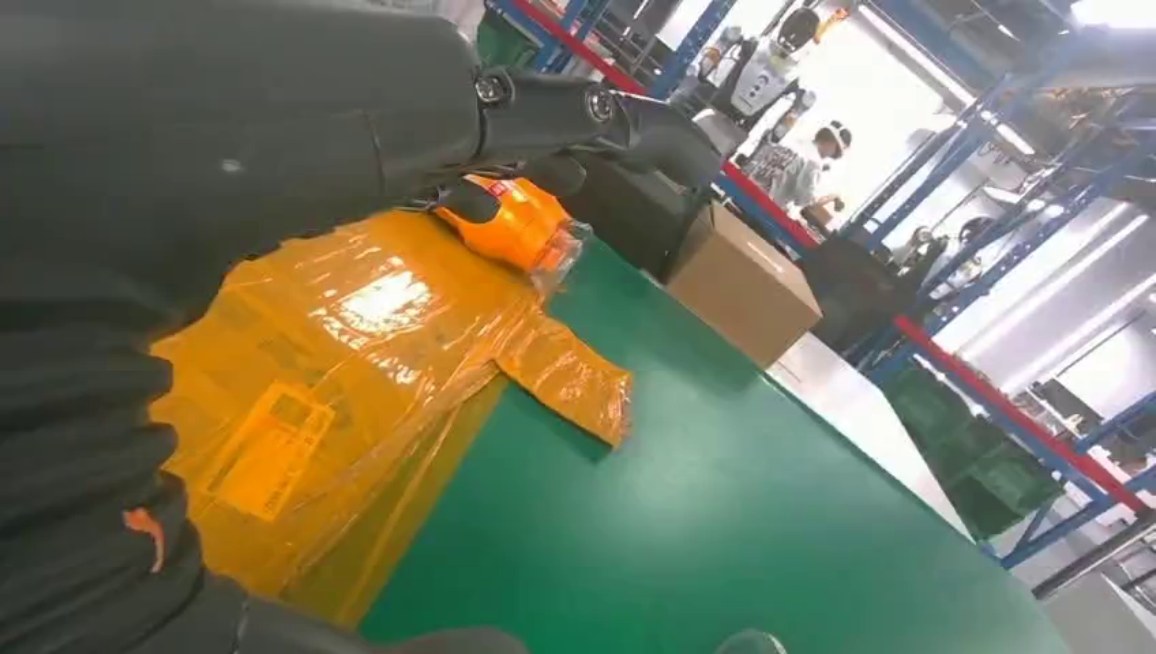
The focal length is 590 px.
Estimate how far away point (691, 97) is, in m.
3.448
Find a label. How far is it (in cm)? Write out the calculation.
Pixel: (266, 453)
Opposite edges: (236, 430), (305, 469)
Apparent size = sqrt((305 - 236)^2 + (469 - 430)^2) = 79 px
True size ≈ 3.7 cm
Distance from the camera = focal length * true size / apparent size = 590 * 3.7 / 79 = 27.6 cm
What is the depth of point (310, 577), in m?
0.257
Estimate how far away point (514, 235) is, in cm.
57.9
